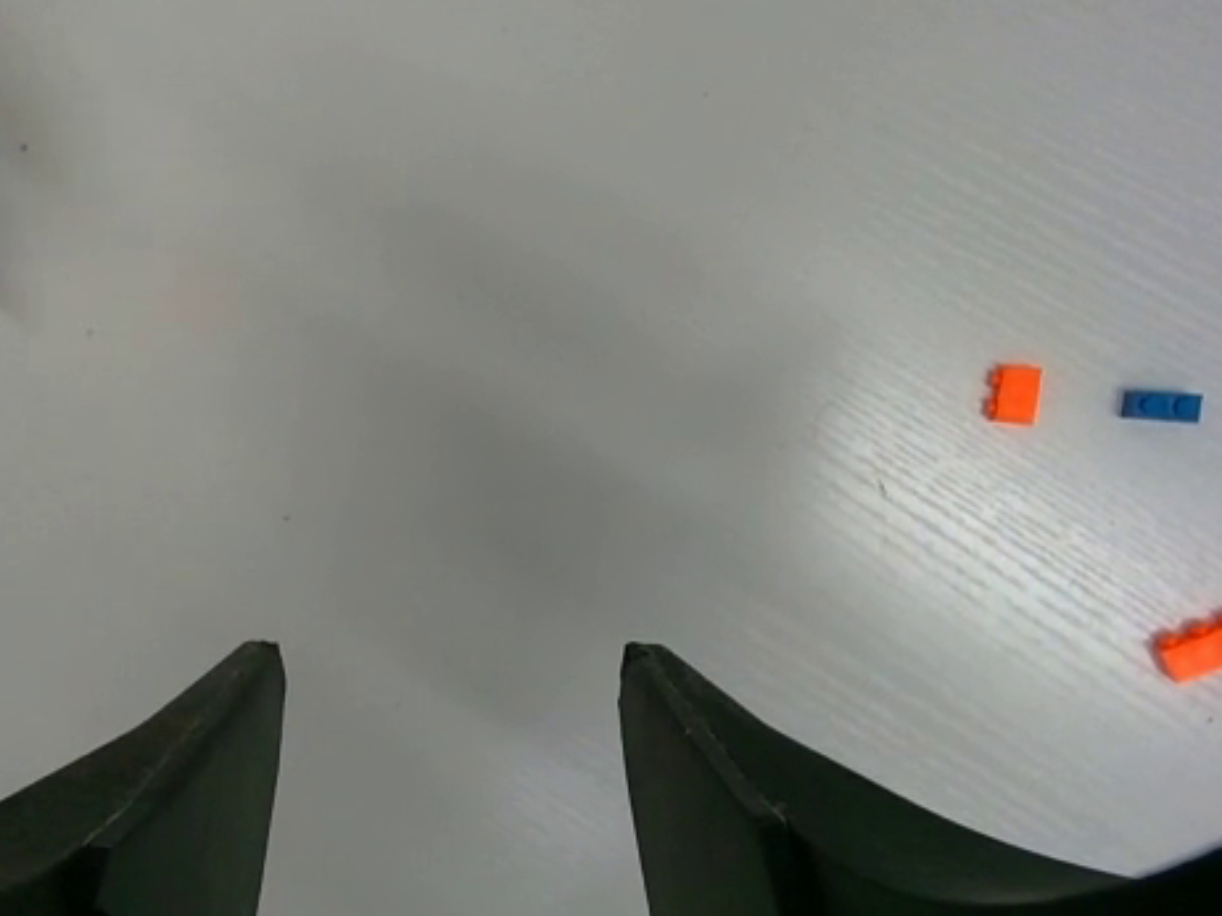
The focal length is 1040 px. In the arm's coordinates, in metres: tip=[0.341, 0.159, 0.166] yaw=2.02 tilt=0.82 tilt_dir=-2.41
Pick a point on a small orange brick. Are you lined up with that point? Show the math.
Small orange brick: at (1014, 384)
Where the gripper would land, going straight down: (622, 537)
Gap right in the image ≈ 0.108 m
Gap up in the image ≈ 0.045 m
Image right, in the arm's axes = (cos(yaw), sin(yaw)) = (cos(2.02), sin(2.02)) = (-0.434, 0.901)
Image up, in the arm's axes = (-sin(yaw), cos(yaw)) = (-0.901, -0.434)
Move = gap right × image right + gap up × image up = 0.108 × (-0.434, 0.901) + 0.045 × (-0.901, -0.434) = (-0.087, 0.078) m
Target = tip + move = (0.341, 0.159) + (-0.087, 0.078) = (0.254, 0.237) m
Length of the move = √((-0.087)² + 0.078²) = 0.117 m
Lined up (within 0.02 m)? 0.117 ≥ 0.02, so no
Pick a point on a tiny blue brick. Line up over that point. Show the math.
Tiny blue brick: at (1162, 407)
Where the gripper would land, going straight down: (622, 537)
Gap right in the image ≈ 0.145 m
Gap up in the image ≈ 0.038 m
Image right, in the arm's axes = (cos(yaw), sin(yaw)) = (cos(2.02), sin(2.02)) = (-0.434, 0.901)
Image up, in the arm's axes = (-sin(yaw), cos(yaw)) = (-0.901, -0.434)
Move = gap right × image right + gap up × image up = 0.145 × (-0.434, 0.901) + 0.038 × (-0.901, -0.434) = (-0.097, 0.114) m
Target = tip + move = (0.341, 0.159) + (-0.097, 0.114) = (0.244, 0.273) m
Length of the move = √((-0.097)² + 0.114²) = 0.150 m
Already lined up (within 0.02 m)? 0.150 ≥ 0.02, so no
